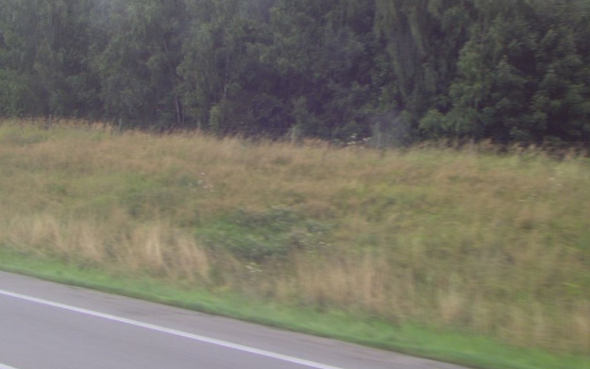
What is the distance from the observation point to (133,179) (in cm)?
2609

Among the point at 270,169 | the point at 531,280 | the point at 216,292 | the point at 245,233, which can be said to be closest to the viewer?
the point at 531,280

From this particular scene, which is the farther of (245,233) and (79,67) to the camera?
(79,67)

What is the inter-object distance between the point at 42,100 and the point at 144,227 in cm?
3323

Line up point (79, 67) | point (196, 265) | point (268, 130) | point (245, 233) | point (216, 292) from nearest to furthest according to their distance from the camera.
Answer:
point (216, 292), point (196, 265), point (245, 233), point (268, 130), point (79, 67)

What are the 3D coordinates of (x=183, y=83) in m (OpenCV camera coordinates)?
(-6.74, -5.82, 41.67)

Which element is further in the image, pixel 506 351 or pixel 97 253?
pixel 97 253

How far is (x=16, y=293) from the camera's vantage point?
41.6 ft

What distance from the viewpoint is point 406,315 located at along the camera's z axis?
15206 mm

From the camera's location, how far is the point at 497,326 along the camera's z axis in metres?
14.3

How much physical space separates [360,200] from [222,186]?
206 inches

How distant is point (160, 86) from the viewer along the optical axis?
44048mm

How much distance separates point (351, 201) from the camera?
21.3 m

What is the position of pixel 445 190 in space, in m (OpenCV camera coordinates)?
(4.53, 0.18, 21.03)

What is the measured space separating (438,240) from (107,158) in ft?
55.2

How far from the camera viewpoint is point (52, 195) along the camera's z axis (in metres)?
25.6

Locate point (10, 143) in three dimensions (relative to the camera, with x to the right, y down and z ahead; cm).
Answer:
(-1497, -204, 3578)

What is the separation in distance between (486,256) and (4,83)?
40635 millimetres

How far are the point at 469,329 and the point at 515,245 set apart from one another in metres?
3.90

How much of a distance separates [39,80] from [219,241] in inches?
1439

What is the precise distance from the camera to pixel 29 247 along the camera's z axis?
2130 cm

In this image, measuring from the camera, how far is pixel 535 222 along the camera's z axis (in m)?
18.5

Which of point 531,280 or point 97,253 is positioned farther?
point 97,253
